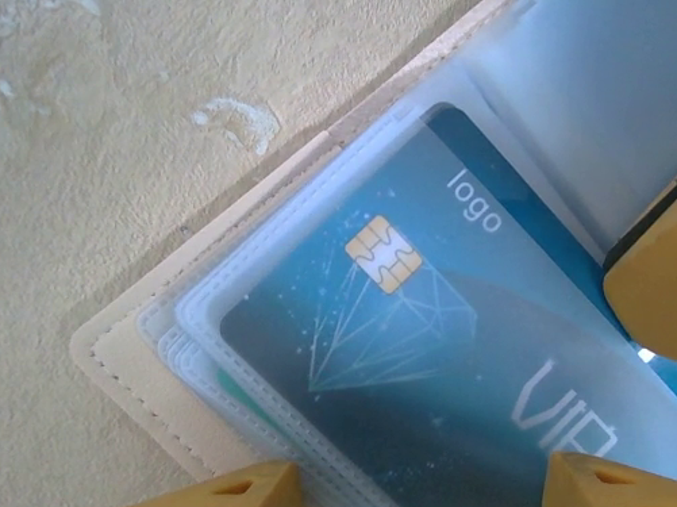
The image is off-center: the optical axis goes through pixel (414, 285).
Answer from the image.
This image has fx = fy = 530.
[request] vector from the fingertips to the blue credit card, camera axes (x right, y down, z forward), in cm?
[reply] (0.4, -2.6, 0.2)
